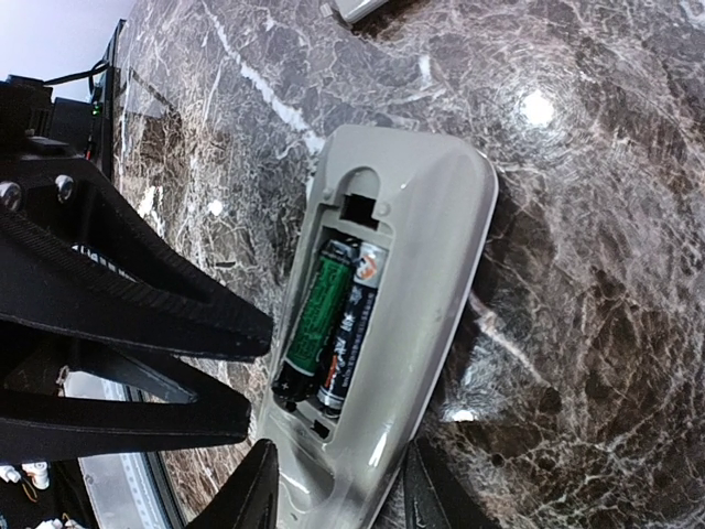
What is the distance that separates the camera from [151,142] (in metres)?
0.238

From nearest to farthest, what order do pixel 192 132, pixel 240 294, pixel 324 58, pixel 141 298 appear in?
pixel 141 298, pixel 324 58, pixel 240 294, pixel 192 132

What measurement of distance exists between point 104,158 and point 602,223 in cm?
40.1

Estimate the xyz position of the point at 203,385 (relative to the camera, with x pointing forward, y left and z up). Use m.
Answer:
(0.090, 0.036, -0.031)

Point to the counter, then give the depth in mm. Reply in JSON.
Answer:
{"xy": [617, 220], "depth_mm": 65}

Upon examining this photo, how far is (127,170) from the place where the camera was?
274 millimetres

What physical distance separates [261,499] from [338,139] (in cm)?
8.8

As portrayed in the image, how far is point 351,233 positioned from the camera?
0.087m

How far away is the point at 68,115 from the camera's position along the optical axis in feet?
1.015

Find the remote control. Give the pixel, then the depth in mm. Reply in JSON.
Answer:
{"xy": [424, 265], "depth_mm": 77}

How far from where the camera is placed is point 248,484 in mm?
70

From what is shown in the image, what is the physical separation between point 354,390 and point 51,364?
8.7cm

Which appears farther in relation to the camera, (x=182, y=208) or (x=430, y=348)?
(x=182, y=208)

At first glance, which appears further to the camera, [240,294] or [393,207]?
[240,294]

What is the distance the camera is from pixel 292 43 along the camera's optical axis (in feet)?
0.449

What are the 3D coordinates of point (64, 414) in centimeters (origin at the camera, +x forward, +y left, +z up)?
(6.1, 5.9, -3.2)

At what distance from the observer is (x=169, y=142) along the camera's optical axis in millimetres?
214

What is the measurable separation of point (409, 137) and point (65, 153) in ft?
0.317

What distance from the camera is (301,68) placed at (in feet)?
0.432
